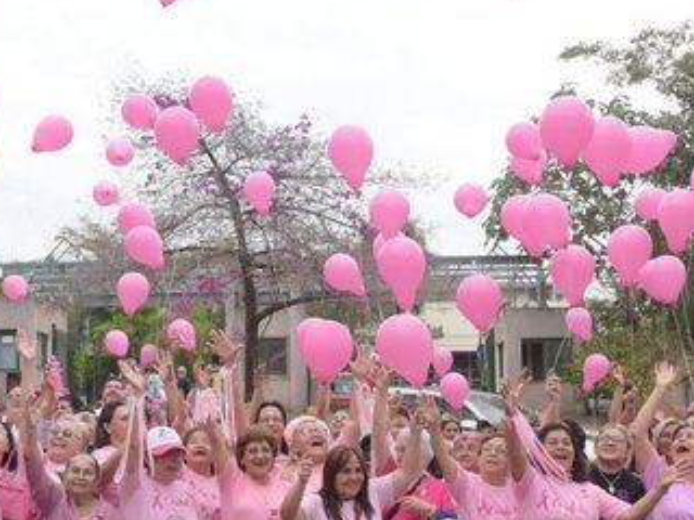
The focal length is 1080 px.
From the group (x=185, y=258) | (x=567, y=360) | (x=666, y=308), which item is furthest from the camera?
(x=567, y=360)

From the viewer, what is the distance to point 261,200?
841 centimetres

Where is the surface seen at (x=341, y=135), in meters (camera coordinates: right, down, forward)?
(-0.04, -0.75, 6.62)

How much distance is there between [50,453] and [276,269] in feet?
30.6

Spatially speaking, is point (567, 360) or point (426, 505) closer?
point (426, 505)

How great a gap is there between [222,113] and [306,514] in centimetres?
305

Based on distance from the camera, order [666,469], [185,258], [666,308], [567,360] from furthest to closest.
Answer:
[567,360]
[666,308]
[185,258]
[666,469]

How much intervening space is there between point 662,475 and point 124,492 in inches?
89.5

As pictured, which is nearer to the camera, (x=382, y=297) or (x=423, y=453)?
(x=423, y=453)

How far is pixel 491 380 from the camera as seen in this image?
109 ft

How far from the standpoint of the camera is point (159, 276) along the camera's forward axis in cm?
1410

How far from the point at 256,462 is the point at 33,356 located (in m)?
1.14

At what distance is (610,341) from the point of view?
69.1 feet

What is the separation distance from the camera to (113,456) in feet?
15.5

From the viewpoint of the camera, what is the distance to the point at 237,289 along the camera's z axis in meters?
14.9

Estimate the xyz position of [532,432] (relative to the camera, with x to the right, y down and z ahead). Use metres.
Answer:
(0.79, 0.74, 4.70)

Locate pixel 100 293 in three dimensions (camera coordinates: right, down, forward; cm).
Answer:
(-363, 49, 1571)

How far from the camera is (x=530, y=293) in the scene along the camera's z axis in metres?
33.9

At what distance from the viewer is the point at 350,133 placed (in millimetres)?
6617

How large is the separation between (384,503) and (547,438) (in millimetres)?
770

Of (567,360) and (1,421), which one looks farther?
(567,360)

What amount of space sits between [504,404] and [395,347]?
63cm

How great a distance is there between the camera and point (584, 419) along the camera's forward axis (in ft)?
83.4
